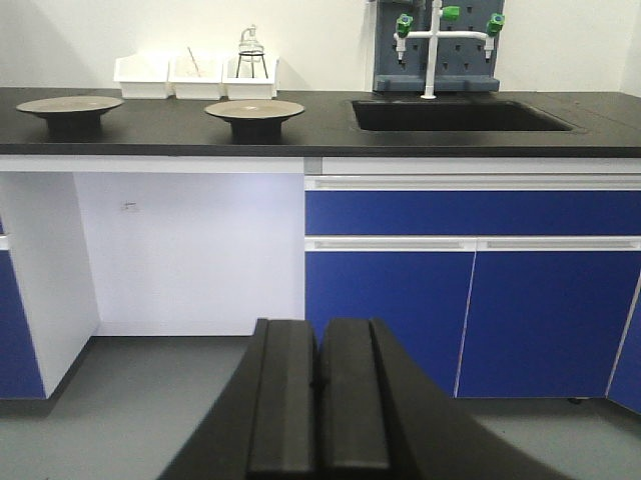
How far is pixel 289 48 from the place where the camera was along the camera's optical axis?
5.447ft

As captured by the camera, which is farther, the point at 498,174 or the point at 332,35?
the point at 332,35

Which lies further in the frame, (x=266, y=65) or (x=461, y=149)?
(x=266, y=65)

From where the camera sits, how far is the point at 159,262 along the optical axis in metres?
1.550

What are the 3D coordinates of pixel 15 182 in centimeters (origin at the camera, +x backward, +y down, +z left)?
(-115.5, -9.7, 70.0)

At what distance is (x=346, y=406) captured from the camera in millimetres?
86

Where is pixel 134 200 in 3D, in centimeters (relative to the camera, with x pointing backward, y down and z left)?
(-147.0, -7.1, 54.5)

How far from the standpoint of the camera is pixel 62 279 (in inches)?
54.51

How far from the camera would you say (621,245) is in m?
1.133

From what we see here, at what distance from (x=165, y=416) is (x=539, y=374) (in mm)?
985

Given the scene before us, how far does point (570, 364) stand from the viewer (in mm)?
1257

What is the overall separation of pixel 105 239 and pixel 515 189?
45.86 inches

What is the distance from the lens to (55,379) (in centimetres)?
136.2

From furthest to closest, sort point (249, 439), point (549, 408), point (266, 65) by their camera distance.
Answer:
1. point (266, 65)
2. point (549, 408)
3. point (249, 439)

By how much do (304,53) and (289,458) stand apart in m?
1.706

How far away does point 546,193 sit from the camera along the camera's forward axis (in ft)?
3.549

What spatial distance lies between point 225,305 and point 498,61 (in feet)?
4.021

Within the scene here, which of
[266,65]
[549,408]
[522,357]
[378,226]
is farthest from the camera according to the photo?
[266,65]

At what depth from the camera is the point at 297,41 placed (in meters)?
1.652

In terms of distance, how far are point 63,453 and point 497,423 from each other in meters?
1.105

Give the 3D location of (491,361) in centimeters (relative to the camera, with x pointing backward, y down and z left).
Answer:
(-125.3, 34.5, -43.0)

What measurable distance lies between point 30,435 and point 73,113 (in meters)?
0.849
